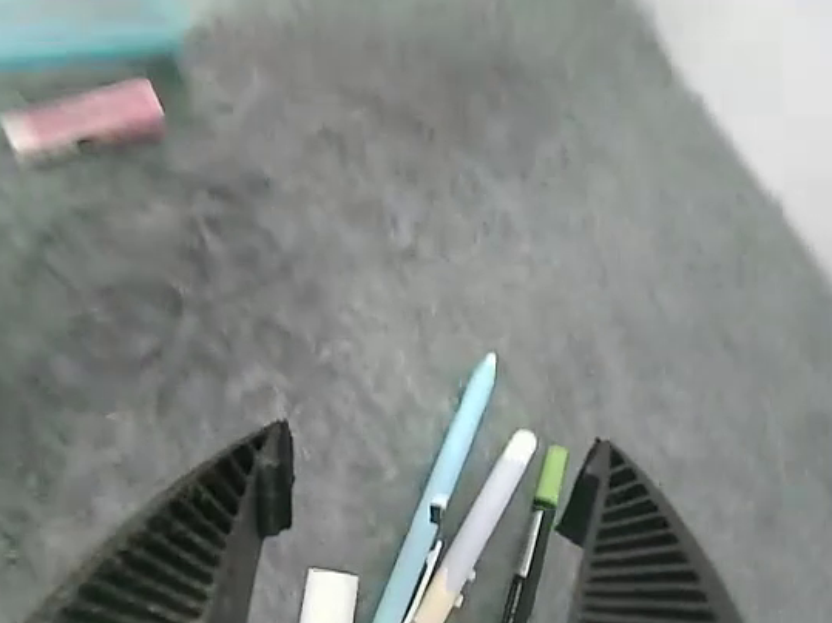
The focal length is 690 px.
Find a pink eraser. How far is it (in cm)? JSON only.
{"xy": [85, 119], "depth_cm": 28.4}
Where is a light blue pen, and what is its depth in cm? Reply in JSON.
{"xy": [440, 508], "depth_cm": 29.1}
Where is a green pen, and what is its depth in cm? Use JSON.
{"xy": [524, 579], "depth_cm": 29.6}
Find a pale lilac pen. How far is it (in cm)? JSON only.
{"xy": [476, 546], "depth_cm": 29.0}
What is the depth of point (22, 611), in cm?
24.1
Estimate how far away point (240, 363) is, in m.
0.29
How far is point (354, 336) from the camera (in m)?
0.30
